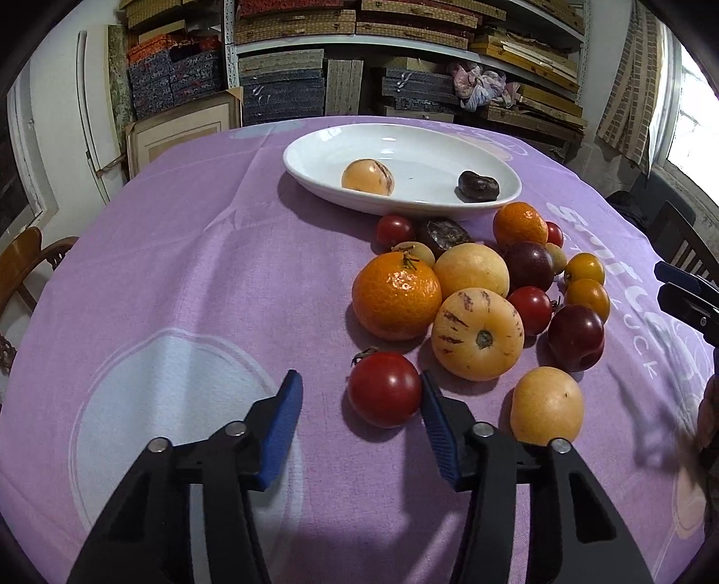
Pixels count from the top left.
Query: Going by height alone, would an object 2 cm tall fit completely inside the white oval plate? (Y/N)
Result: Y.
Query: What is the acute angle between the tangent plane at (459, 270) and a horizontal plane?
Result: 36°.
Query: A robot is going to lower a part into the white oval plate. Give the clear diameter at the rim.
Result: 25 cm.
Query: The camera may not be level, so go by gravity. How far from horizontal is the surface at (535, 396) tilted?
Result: 39°.
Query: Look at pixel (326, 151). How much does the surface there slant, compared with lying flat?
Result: 29°.
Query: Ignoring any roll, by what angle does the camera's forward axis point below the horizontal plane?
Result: 47°.
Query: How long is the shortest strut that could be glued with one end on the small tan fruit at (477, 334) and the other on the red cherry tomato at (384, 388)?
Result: 2 cm.
